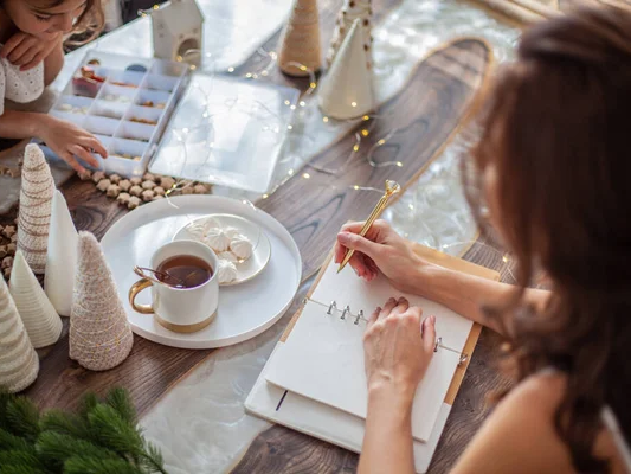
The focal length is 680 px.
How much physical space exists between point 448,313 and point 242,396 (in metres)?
0.33

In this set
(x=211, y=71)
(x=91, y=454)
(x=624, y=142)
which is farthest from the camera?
(x=211, y=71)

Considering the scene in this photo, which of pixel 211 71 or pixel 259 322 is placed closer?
pixel 259 322

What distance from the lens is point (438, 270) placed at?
3.37 ft

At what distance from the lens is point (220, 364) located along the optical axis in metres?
0.94

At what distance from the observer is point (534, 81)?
56 centimetres

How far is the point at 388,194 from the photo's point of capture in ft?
3.47

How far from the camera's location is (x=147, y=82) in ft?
4.37

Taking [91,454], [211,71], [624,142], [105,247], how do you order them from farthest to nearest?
[211,71], [105,247], [91,454], [624,142]

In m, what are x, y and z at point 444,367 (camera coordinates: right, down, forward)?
(0.18, 0.18, 0.94)

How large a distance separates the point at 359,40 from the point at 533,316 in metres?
0.80

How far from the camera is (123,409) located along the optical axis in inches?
32.2

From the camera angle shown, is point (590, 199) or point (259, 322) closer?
point (590, 199)

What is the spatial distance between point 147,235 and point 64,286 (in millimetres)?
195

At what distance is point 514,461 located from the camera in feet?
2.25

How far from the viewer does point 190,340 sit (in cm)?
94

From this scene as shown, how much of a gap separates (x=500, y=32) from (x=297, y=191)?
27.8 inches

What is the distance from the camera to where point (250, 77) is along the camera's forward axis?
1.43 metres

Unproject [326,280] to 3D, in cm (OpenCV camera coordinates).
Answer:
(2, 7, 104)

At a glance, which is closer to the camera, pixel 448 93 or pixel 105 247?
pixel 105 247

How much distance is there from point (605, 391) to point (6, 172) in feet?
3.26

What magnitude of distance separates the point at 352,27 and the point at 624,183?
0.88m

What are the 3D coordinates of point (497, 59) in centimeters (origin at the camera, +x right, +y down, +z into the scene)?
(40, -39, 151)
